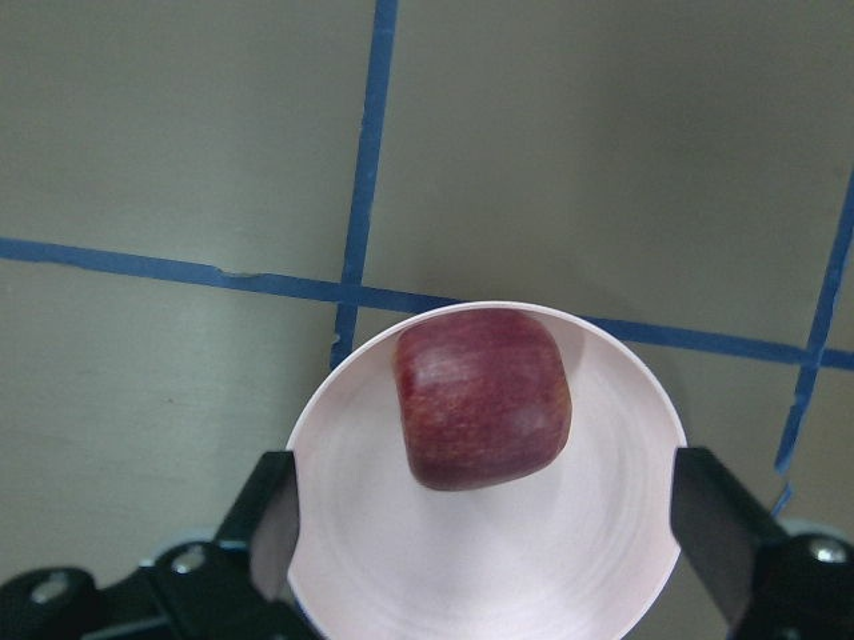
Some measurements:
Question: Could you tell me whether the apple would fit into a gap 1 inch wide?
Answer: no

Question: Give me the range from the camera to the plate. No need to be exact. Answer in a sentence.
Answer: Measured from the camera, the plate is 13 inches away.

